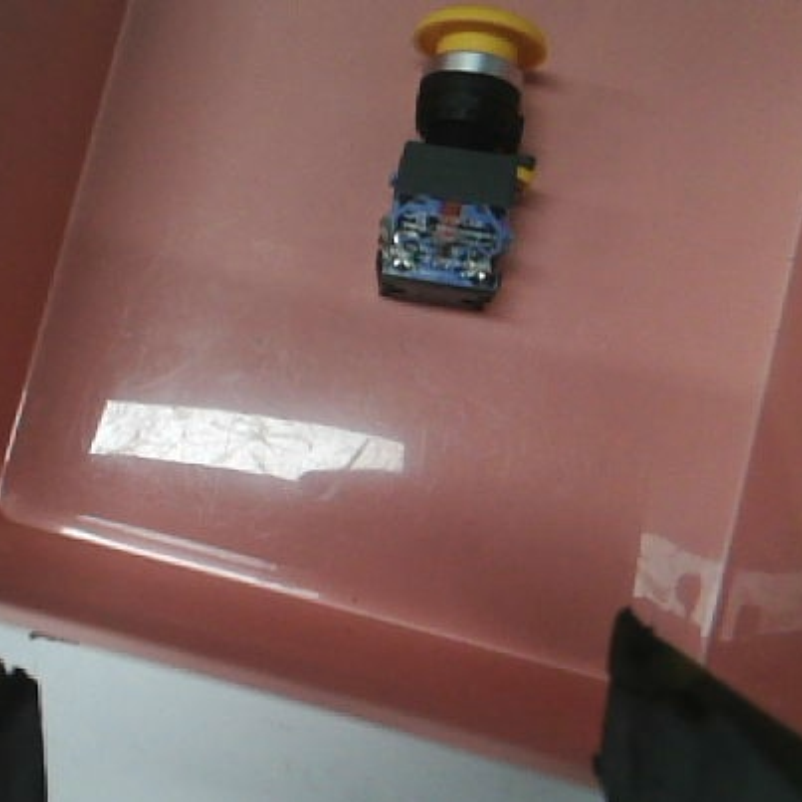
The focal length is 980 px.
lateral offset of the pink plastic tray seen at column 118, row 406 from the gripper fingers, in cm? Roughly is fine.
6 centimeters to the left

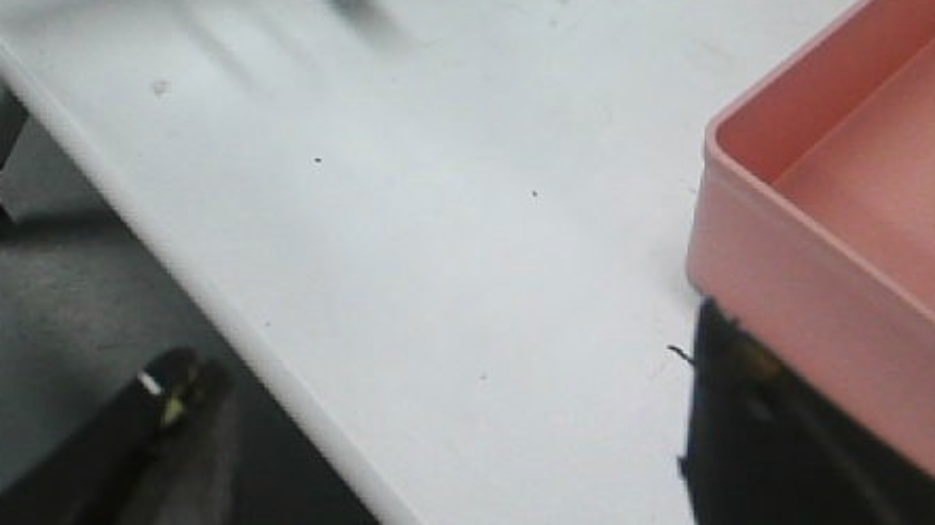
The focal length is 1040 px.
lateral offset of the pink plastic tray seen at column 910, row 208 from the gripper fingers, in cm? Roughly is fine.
21 centimeters to the right

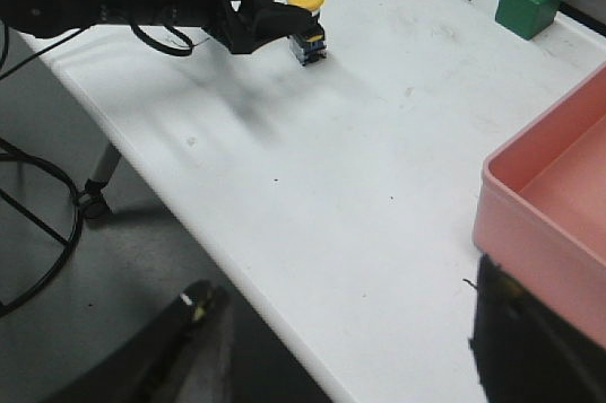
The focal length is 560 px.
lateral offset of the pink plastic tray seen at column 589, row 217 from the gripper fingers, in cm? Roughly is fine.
21 centimeters to the right

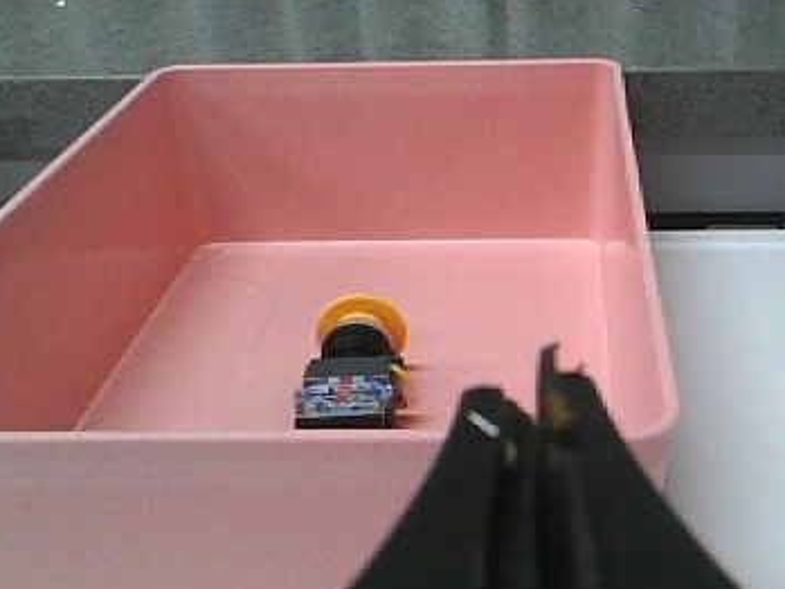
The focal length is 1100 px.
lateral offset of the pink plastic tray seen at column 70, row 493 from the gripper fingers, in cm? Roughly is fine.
12 centimeters to the left

